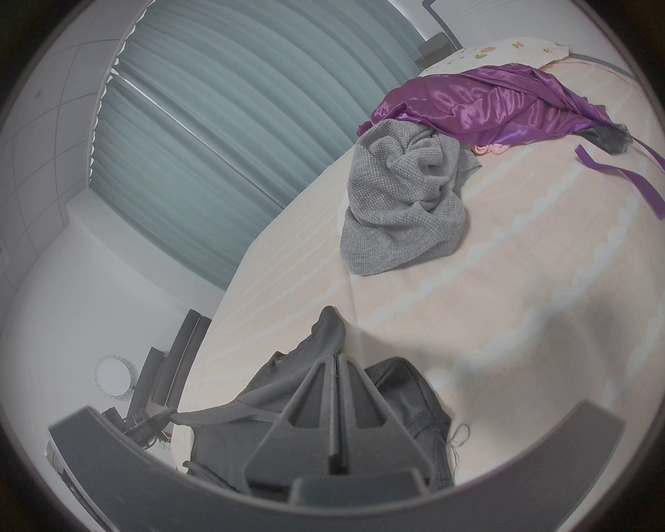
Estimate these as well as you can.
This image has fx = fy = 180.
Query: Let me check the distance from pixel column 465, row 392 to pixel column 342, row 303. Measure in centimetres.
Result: 16.4
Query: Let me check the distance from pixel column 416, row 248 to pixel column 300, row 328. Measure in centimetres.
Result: 19.6
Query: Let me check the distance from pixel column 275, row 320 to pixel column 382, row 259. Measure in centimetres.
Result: 24.3
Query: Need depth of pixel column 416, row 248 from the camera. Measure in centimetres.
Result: 15.6
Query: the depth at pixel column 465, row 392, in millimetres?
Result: 88
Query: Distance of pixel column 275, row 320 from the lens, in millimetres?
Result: 332
